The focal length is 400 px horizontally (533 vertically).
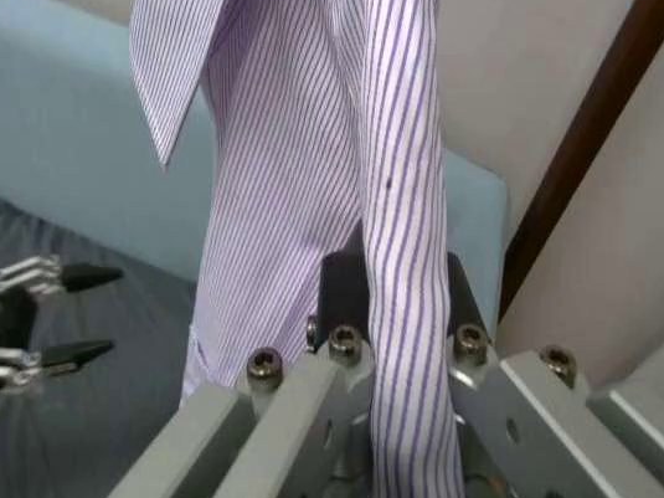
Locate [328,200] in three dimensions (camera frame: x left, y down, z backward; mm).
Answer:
(1, -16, -175)

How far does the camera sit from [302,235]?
0.594 feet

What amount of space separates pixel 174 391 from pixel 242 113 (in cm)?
70.1

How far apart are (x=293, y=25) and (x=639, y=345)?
0.999m

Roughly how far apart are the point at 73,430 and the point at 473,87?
2.707 ft

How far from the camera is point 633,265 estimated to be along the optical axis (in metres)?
0.759

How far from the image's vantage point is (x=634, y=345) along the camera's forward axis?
2.811 feet

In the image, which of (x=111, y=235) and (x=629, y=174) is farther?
(x=111, y=235)

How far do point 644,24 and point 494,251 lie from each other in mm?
304

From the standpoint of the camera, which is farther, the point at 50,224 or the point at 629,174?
the point at 50,224

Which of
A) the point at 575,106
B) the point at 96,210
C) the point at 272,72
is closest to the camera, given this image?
the point at 272,72

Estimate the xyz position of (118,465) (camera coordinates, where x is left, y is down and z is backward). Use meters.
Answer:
(0.361, 0.274, -0.687)

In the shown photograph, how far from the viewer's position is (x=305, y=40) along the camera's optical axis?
165 mm

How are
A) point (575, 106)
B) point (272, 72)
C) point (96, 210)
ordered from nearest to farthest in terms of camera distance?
1. point (272, 72)
2. point (575, 106)
3. point (96, 210)

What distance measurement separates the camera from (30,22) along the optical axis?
75.9 centimetres

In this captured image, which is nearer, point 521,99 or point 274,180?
point 274,180

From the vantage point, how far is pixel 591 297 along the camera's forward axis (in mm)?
829

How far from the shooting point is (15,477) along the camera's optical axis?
65.8cm

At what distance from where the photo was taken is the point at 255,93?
17.6 centimetres

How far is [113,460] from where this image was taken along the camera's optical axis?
697 mm

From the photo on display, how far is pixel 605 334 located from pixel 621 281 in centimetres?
12.7

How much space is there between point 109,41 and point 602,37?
823mm

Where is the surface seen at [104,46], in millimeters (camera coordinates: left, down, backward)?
(412, -276, -738)
